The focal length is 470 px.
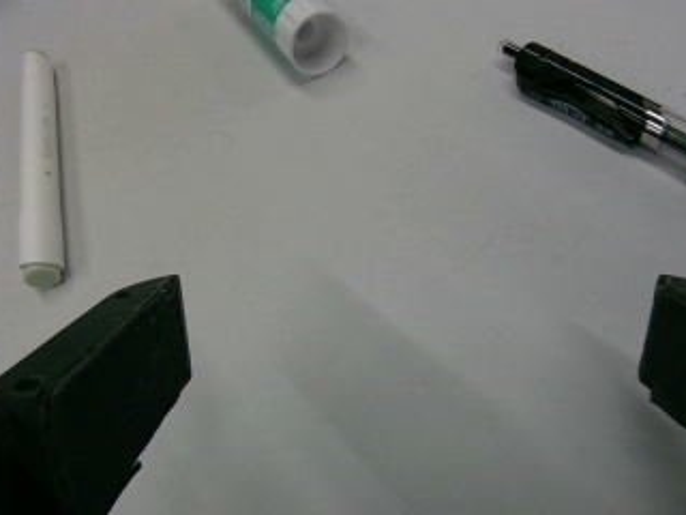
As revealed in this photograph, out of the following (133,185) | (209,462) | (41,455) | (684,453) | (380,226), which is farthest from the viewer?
(133,185)

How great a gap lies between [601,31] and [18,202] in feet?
0.768

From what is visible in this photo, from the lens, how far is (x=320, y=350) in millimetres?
126

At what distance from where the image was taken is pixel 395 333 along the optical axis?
0.403 ft

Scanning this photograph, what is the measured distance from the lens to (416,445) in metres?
0.107

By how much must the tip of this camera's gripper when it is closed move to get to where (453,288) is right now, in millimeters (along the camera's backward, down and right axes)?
(-14, 2, 15)

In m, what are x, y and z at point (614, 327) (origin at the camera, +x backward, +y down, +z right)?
(-0.109, 0.017, 0.066)

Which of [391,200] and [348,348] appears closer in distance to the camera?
[348,348]

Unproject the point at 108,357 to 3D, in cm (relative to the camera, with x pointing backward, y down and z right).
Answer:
(-6.7, 1.4, -3.3)

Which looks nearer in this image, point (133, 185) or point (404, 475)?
point (404, 475)

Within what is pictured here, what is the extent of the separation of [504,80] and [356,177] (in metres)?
0.065

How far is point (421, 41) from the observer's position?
186 mm

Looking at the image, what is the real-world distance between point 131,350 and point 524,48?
15.0cm

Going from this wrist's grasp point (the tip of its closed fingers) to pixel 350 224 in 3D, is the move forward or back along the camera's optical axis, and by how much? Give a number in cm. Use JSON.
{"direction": "forward", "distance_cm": 3.4}

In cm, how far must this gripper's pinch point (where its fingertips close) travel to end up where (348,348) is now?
2.6

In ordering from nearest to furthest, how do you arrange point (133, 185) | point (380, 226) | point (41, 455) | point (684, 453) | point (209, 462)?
1. point (41, 455)
2. point (684, 453)
3. point (209, 462)
4. point (380, 226)
5. point (133, 185)

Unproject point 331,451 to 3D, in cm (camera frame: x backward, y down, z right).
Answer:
(-11.1, 4.6, -0.3)

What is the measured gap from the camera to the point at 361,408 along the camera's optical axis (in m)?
0.114

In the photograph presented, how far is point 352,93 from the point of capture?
0.179 metres

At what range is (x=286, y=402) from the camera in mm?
120

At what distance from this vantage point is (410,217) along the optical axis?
141mm

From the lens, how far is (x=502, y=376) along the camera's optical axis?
110 millimetres

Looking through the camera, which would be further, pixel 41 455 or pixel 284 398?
pixel 284 398

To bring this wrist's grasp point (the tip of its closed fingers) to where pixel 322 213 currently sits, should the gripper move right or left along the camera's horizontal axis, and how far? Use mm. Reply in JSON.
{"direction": "left", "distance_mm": 22}

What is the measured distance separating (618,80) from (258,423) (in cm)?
15.6

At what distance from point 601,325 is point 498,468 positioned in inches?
1.70
